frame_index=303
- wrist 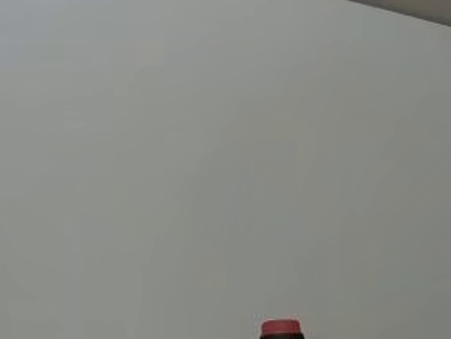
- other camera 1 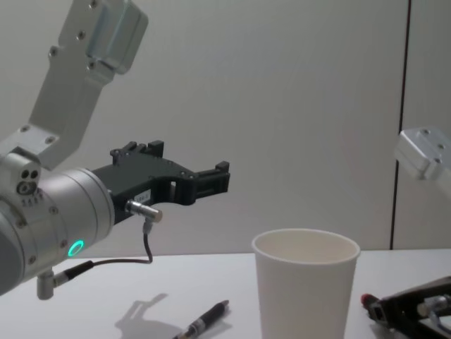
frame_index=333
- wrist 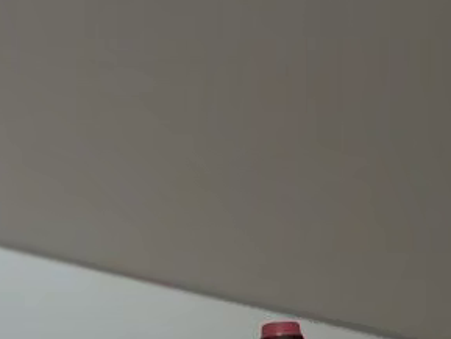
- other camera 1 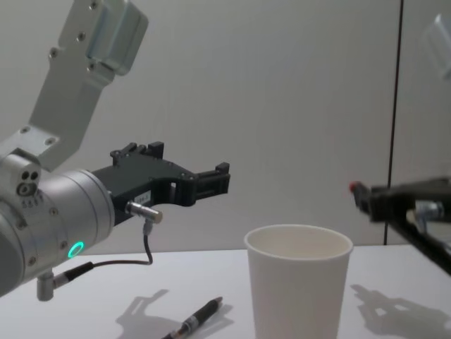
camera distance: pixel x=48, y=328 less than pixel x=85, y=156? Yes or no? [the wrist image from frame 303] Yes
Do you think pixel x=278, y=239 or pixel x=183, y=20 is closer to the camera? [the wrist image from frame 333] pixel x=183, y=20
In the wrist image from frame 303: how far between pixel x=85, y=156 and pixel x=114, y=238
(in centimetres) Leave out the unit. 3.7
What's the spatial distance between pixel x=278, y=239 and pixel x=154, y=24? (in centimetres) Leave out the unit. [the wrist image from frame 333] 14.3
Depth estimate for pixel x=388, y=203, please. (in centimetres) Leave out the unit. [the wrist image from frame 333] 33.5
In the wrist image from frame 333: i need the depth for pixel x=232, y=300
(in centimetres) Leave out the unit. 40.5
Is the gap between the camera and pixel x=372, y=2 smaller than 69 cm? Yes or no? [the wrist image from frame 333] Yes
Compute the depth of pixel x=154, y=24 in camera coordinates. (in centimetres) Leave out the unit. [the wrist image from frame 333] 32.6
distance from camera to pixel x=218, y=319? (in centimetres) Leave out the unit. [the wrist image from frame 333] 38.6
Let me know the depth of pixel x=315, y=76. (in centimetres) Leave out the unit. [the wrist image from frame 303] 26.0
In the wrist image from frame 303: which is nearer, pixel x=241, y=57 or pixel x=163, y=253 pixel x=163, y=253
